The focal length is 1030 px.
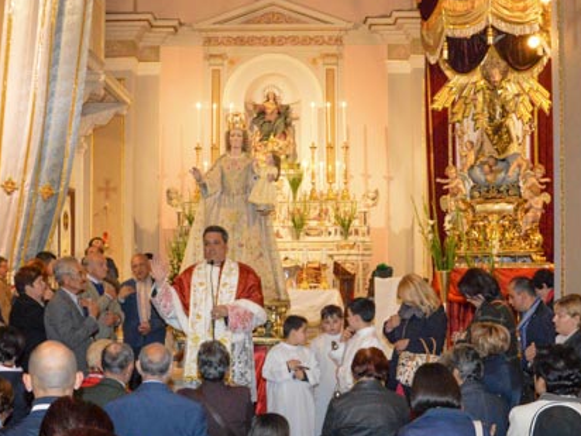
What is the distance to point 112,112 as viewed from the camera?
14994 mm

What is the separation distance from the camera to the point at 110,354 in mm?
5017

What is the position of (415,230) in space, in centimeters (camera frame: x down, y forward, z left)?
(26, 2060, -249)

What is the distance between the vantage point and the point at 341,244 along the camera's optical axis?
1954cm

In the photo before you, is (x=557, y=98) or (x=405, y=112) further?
(x=405, y=112)

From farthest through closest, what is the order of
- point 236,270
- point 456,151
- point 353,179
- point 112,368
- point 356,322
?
point 353,179 → point 456,151 → point 236,270 → point 356,322 → point 112,368

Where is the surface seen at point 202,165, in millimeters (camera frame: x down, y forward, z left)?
(-1073, 21214, 1818)

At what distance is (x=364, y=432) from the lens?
468cm

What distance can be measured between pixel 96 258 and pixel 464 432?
17.8ft

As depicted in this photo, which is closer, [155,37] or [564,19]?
[564,19]

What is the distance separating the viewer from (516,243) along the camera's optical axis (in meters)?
13.1

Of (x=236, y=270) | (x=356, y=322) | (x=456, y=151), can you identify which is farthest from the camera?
(x=456, y=151)

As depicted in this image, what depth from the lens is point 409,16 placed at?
21126 millimetres

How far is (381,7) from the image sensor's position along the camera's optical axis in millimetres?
22020

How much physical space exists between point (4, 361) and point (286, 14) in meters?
17.8

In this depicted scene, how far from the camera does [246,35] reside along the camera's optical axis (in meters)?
21.7

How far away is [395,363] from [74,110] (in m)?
5.06

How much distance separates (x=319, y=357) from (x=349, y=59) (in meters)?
14.2

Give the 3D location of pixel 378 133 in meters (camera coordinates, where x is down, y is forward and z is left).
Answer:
(-1.73, 21.29, -1.81)

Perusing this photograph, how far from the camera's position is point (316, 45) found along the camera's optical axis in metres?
21.8

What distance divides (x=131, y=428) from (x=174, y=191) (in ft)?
47.5

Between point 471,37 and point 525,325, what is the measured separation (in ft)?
20.6
